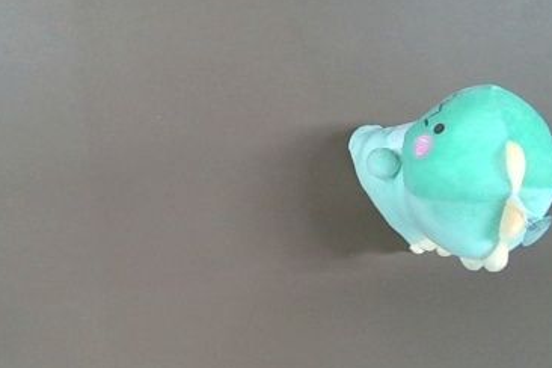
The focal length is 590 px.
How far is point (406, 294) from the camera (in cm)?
59.1
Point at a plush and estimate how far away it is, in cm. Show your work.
Position in the image: (463, 180)
Edge pixels: (436, 106), (497, 270)
Size in the image = √((497 − 436)² + (270 − 106)²) = 175 px
Actual size ≈ 12.4 cm
Depth = focal length × actual size / size in the image = 590 × 12.4 / 175 = 41.8 cm
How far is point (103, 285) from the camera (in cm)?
59.1
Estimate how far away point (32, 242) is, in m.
0.584
